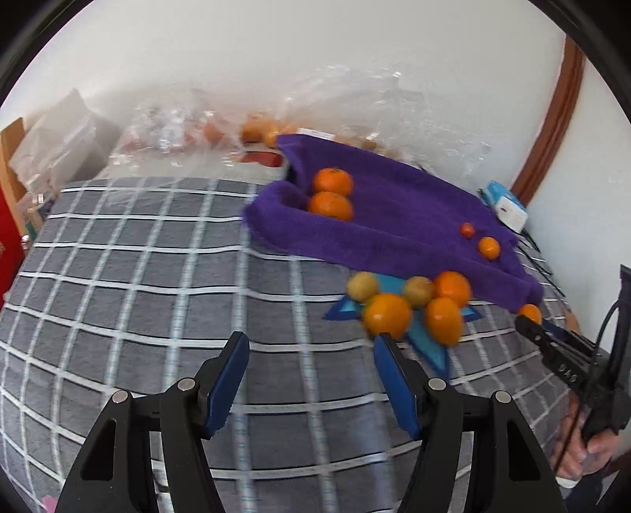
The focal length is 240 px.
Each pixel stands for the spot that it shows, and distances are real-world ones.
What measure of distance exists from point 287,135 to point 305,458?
1.147 feet

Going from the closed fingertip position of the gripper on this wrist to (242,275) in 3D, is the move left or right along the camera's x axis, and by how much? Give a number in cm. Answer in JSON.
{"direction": "left", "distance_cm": 5.0}

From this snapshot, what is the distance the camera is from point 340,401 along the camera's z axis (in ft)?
0.43

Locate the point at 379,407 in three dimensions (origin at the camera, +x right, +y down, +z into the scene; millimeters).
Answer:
(42, 81, 129)

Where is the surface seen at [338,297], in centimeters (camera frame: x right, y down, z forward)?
(2.0, 1.8, 18.2)

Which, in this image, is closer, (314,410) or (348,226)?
(314,410)

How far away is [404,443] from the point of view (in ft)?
0.37

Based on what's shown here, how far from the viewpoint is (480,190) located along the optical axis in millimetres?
483

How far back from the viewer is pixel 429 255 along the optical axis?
0.19 m

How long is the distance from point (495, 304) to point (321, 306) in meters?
0.22

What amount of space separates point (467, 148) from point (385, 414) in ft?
1.55

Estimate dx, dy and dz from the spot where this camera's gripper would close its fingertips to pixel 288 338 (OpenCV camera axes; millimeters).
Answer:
(-15, 6, 20)

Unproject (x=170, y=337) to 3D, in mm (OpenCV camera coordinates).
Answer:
(-88, 40, 130)

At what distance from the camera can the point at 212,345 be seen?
13.3 centimetres

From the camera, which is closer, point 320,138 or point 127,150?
point 127,150

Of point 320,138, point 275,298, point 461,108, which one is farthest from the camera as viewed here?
point 461,108

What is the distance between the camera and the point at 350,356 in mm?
151

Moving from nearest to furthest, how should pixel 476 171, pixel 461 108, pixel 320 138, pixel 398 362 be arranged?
pixel 398 362 < pixel 320 138 < pixel 461 108 < pixel 476 171

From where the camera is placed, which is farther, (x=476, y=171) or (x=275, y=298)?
(x=476, y=171)

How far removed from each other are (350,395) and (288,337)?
0.05 metres

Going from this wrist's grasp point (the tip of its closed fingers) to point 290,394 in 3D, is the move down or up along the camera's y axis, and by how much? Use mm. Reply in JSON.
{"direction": "down", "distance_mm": 34}

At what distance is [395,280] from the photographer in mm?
208

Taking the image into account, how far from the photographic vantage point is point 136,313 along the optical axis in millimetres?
132

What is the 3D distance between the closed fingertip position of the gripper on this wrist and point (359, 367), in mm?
43

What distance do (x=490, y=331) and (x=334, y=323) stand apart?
0.571 ft

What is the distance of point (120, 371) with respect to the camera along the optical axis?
10.5 cm
